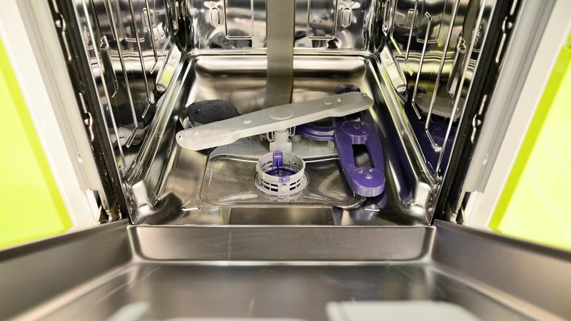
Prompt: Is the cylindrical mesh filter small enough across to fit a 100 mm opening?
Response: yes

Prompt: Along whichever side is longest, how long is the black plastic part?
Response: 96 mm

Prompt: Width of the purple plastic component located at <345, 155> greater than 100 mm?
Response: no

Prompt: How much is the distance from the black plastic part located at <211, 111> to the cylindrical mesh filter located at <280, 174>?
Response: 215 mm

Prompt: how long the gray plastic spray arm in real life
Response: 338 mm

